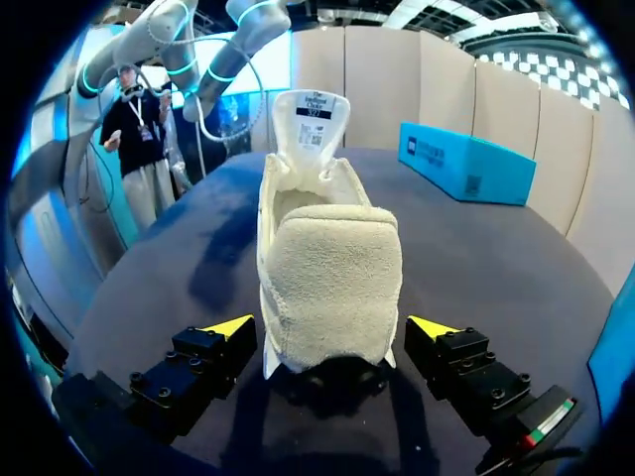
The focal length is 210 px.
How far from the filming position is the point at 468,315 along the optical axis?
0.524ft

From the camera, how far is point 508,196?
15.08 inches

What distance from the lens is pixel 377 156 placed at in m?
0.704

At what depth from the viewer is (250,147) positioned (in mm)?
1850

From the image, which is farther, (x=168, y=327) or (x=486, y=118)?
(x=486, y=118)

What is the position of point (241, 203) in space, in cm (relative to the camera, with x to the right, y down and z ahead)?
(-16.8, -7.6, 36.1)

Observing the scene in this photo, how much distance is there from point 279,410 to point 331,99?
25.0 centimetres

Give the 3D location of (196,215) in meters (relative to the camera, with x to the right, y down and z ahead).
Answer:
(-0.248, -0.053, 0.327)

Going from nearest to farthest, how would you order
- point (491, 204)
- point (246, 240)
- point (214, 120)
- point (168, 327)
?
1. point (168, 327)
2. point (246, 240)
3. point (491, 204)
4. point (214, 120)

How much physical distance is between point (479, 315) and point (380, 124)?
1.846m

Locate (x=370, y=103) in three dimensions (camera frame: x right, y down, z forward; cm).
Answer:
(34.3, -122.7, 150.3)

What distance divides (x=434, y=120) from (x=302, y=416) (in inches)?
81.48

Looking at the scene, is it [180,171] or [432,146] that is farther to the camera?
[180,171]

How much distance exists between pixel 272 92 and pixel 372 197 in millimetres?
1756

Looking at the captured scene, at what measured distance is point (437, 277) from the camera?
205 millimetres

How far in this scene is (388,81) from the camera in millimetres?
1343

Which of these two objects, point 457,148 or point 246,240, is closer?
point 246,240

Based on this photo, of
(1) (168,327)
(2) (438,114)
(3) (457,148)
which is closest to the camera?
(1) (168,327)

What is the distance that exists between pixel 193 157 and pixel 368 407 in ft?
7.627

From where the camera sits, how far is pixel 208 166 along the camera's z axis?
5.801 feet

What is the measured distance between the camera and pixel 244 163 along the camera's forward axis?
64.8 centimetres

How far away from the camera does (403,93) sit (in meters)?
1.374

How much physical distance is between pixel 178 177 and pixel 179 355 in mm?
2492
